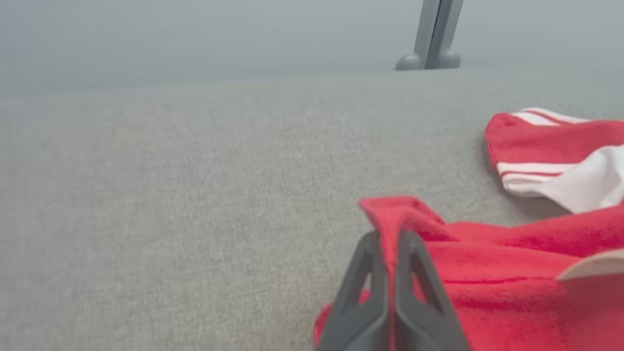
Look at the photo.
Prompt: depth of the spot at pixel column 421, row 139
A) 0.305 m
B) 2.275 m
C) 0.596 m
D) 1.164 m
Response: A

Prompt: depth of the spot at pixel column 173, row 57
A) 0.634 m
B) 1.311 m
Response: A

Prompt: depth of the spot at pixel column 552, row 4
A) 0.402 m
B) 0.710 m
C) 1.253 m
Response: B

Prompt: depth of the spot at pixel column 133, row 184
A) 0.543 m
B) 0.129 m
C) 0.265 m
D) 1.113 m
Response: C

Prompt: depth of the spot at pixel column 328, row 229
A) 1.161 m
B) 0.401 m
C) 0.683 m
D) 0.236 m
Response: D

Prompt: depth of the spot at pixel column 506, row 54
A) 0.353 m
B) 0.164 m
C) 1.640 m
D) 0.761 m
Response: D

